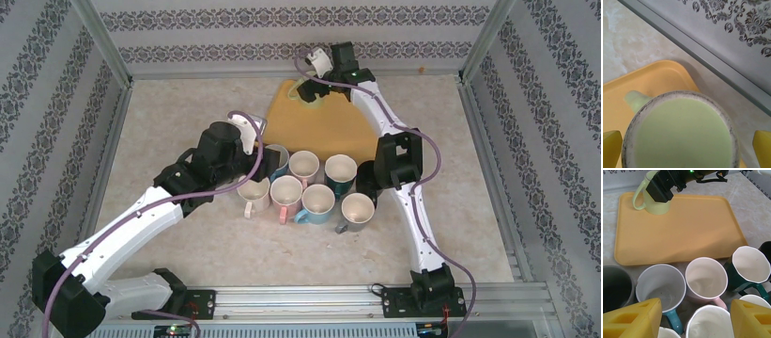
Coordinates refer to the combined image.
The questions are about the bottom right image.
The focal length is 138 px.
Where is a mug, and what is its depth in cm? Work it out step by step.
Pixel: (656, 206)
Endpoints: (641, 181), (657, 214)
Size in the image = sqrt((657 - 641)^2 + (214 - 181)^2) = 37 px
True size ≈ 10.0 cm
Depth = focal length * true size / size in the image = 138 * 10.0 / 37 = 37.3 cm
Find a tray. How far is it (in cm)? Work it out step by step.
Pixel: (690, 229)
Endpoints: (616, 228), (742, 233)
Size in the image = sqrt((742 - 616)^2 + (233 - 228)^2) = 126 px
True size ≈ 38.3 cm
Depth = focal length * true size / size in the image = 138 * 38.3 / 126 = 41.9 cm
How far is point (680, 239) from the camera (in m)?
0.41
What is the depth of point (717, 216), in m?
0.49
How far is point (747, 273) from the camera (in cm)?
32.8
